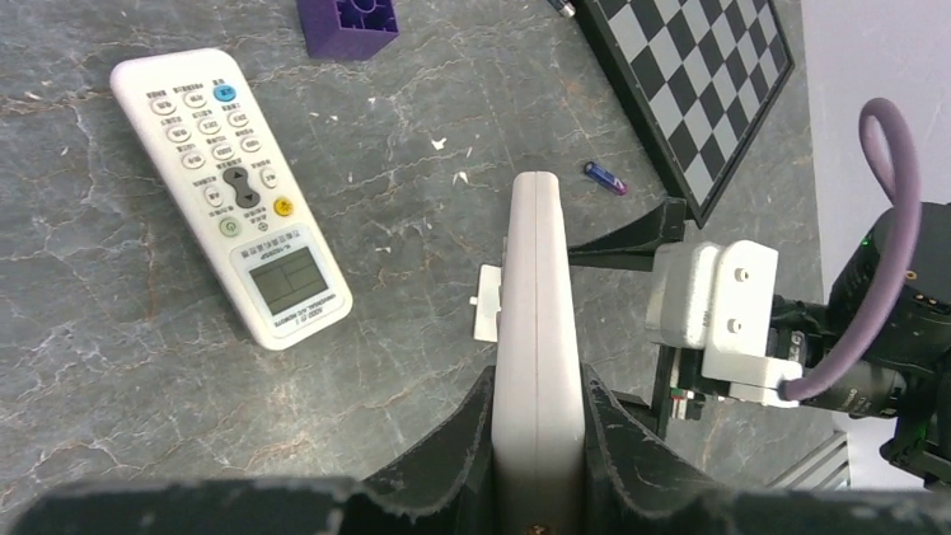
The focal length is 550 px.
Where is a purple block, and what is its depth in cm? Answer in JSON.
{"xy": [350, 26], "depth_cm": 26.7}
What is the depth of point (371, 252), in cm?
30.5
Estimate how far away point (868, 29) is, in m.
0.71
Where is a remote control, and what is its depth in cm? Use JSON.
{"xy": [181, 92], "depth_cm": 22.5}
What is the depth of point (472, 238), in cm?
35.2
